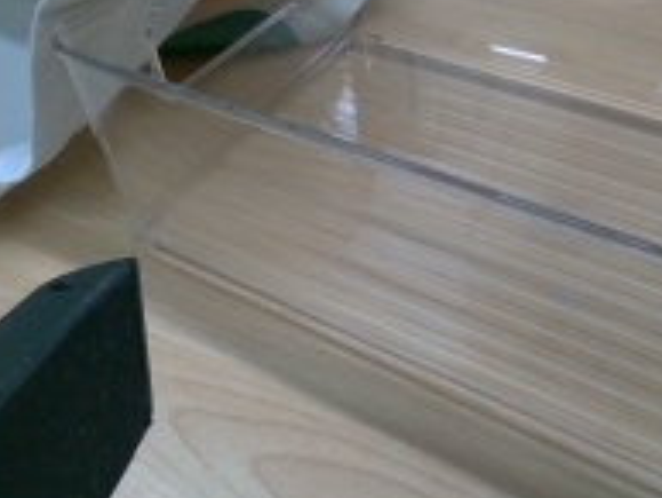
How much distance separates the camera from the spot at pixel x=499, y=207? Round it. 15 cm.
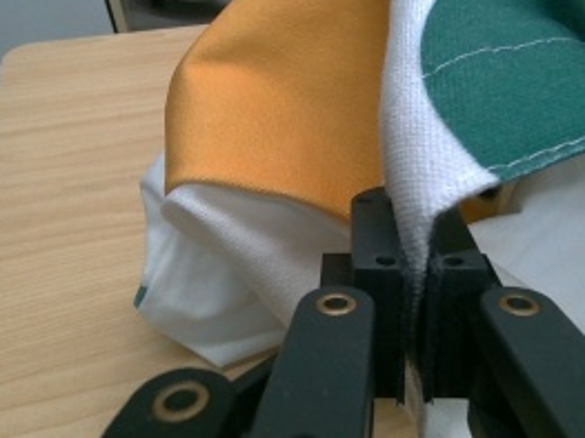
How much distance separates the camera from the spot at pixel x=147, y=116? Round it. 37 cm.
